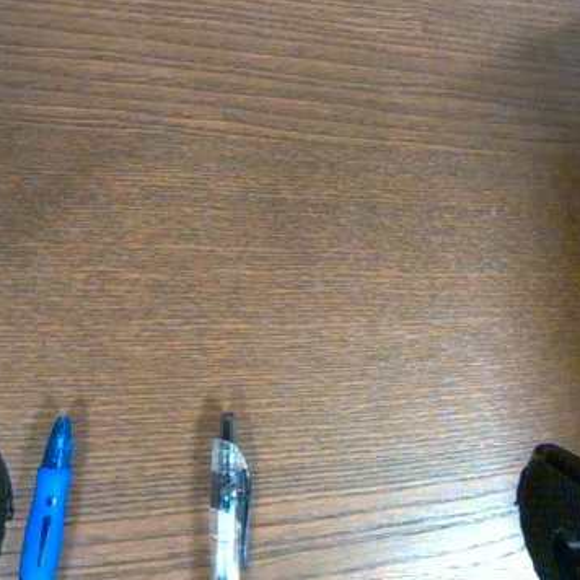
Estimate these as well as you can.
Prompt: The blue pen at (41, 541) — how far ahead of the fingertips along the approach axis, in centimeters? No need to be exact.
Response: 5 cm in the pointing direction.

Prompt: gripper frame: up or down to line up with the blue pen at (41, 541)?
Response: You'd move down.

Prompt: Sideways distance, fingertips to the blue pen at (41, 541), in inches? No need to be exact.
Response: Best guess: 3 in left.

